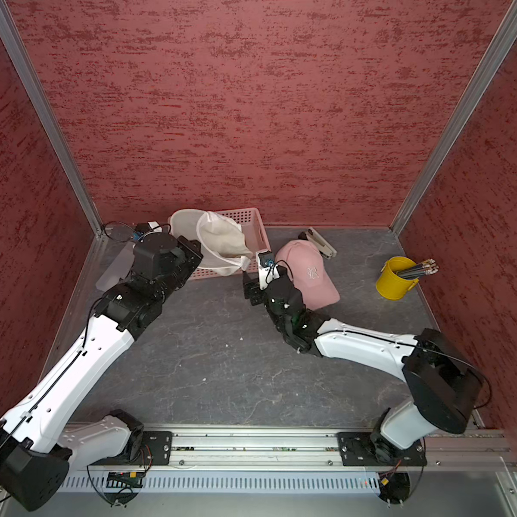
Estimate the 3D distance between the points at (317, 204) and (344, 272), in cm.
27.9
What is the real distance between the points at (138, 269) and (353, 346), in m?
0.398
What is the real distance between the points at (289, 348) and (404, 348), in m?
0.461
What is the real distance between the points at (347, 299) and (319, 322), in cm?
44.0
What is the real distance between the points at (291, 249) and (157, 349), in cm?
52.6
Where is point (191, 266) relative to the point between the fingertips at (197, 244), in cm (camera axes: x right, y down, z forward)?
-0.1, 4.8, -9.2
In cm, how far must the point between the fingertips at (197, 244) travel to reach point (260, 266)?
15.4
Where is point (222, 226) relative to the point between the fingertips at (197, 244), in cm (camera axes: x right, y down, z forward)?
5.4, -5.4, 14.0
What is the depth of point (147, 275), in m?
0.509
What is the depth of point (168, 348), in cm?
91.7
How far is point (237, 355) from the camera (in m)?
0.909
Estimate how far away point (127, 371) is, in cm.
87.8
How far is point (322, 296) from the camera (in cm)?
102.8
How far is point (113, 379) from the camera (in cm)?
86.3
